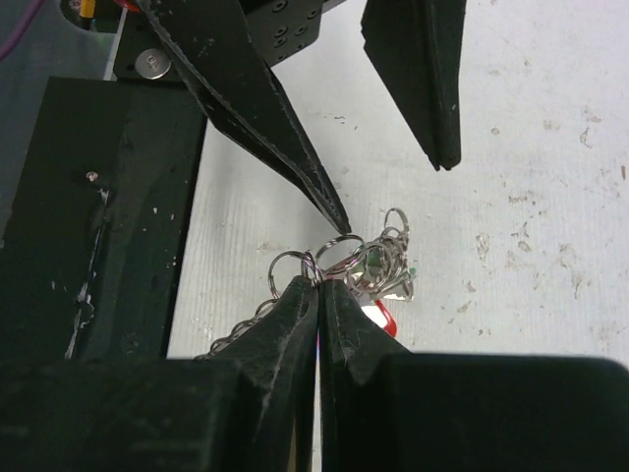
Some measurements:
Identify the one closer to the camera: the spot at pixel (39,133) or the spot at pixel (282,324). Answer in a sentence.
The spot at pixel (282,324) is in front.
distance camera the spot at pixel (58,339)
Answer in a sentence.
It's about 0.303 metres away.
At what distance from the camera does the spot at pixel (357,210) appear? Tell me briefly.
Looks like 0.332 metres.
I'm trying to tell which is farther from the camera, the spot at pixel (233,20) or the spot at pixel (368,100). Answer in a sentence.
It would be the spot at pixel (368,100).
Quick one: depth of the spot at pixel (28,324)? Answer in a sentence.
The spot at pixel (28,324) sits about 0.306 metres away.
